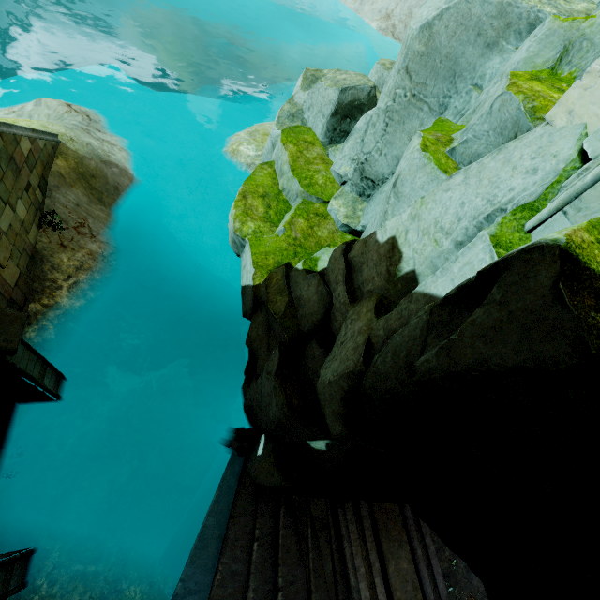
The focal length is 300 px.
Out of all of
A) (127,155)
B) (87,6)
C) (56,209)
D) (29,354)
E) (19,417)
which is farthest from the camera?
(87,6)

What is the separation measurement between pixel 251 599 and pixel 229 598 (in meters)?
0.50

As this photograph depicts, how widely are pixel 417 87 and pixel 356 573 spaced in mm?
9814

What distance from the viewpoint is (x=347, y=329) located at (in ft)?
14.4

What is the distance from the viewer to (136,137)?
12680 mm

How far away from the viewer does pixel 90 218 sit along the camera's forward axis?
9.34 m

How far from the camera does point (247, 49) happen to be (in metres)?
28.8

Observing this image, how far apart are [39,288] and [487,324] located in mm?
10103

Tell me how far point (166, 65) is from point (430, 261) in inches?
1382

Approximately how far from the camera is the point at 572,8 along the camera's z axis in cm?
539

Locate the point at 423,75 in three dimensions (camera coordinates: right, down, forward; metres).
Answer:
(2.60, -4.74, 6.33)

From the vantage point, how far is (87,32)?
2630 centimetres

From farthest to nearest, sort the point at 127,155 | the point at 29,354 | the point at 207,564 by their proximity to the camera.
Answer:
the point at 127,155 > the point at 207,564 > the point at 29,354

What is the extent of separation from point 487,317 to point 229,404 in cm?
827

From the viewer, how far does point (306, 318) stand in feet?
18.9

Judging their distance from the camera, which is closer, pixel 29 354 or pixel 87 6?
pixel 29 354

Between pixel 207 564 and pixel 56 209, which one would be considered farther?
pixel 56 209

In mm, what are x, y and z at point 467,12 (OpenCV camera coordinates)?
(3053, -5242, 5473)

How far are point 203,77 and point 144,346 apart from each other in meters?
28.4

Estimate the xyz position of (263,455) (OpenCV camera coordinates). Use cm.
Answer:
(-74, 319, 617)

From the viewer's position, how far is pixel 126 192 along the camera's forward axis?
35.1ft

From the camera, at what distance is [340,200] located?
866 cm

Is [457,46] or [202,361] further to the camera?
[202,361]
